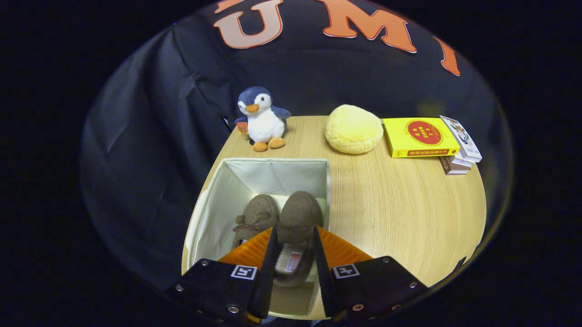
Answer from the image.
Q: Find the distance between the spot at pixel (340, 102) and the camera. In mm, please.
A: 551 mm
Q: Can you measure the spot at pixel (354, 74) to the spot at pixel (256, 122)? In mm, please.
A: 419 mm
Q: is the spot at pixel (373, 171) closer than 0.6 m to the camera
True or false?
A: True
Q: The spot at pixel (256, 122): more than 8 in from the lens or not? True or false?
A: True
